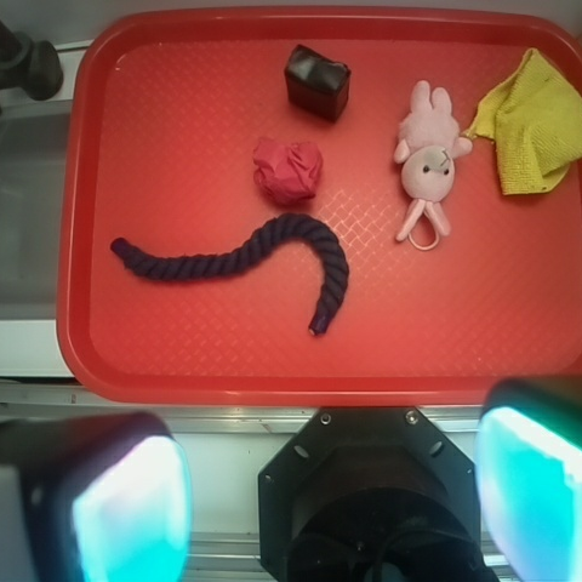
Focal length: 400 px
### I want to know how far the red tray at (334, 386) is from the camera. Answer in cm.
27.6 centimeters

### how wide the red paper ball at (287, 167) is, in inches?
1.7 inches

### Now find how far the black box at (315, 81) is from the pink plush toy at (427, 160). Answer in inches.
3.5 inches

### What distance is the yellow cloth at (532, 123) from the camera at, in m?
0.270 meters

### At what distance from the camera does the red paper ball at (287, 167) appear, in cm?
25.0 centimeters

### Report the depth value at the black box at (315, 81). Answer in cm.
25.4 centimeters

